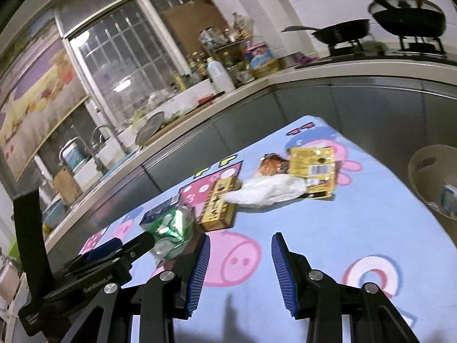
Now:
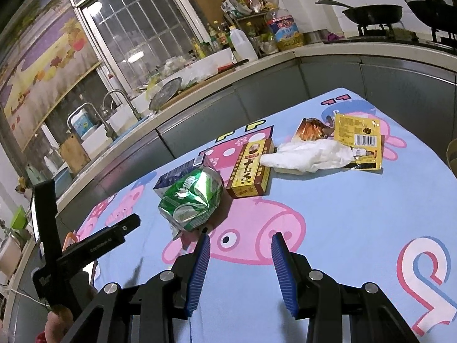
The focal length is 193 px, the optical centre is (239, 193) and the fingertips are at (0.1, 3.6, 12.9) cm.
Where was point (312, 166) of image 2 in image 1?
[268, 200]
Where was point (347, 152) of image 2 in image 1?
[301, 184]
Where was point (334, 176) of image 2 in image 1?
[289, 207]
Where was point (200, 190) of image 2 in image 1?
[176, 226]
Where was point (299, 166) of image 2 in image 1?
[256, 202]
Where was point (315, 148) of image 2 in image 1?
[270, 184]
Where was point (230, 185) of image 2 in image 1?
[201, 220]
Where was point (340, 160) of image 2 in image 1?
[293, 192]
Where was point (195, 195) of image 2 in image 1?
[172, 230]
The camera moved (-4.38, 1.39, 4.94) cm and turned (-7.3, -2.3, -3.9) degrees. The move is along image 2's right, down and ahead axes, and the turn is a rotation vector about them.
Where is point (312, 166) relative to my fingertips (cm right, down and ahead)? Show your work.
Same point in image 1: (268, 200)
Lens distortion: too large to triangulate
Estimated depth: about 25.7 cm
Right of the camera: about 10.4 cm
Down from the camera: about -3.8 cm
Offset = (right, down, depth) - fingertips = (10.4, -3.8, 25.7) - (0.1, 3.6, 12.9) = (10.3, -7.4, 12.8) cm
Between the fingers? no
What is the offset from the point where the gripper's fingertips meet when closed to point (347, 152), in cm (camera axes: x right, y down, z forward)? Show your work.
Same point in image 1: (301, 184)
Lens distortion: too large to triangulate
Estimated depth: about 24.8 cm
Right of the camera: about 16.0 cm
Down from the camera: about -6.0 cm
Offset = (right, down, depth) - fingertips = (16.0, -6.0, 24.8) - (0.1, 3.6, 12.9) = (15.9, -9.6, 11.9) cm
Between the fingers? no
